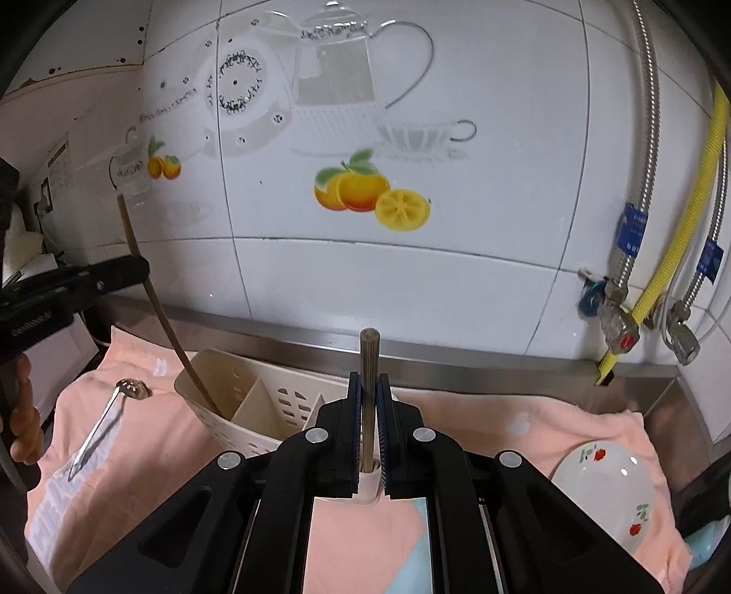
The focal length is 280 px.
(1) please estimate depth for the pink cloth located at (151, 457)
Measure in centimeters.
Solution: 26.0 cm
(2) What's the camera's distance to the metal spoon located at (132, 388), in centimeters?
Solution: 31.8 cm
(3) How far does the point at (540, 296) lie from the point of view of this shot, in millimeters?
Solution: 237 mm
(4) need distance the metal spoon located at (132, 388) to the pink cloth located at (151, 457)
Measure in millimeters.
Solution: 123 mm
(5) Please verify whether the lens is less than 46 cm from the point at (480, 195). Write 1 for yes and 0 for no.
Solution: 1
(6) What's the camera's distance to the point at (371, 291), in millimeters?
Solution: 275 mm
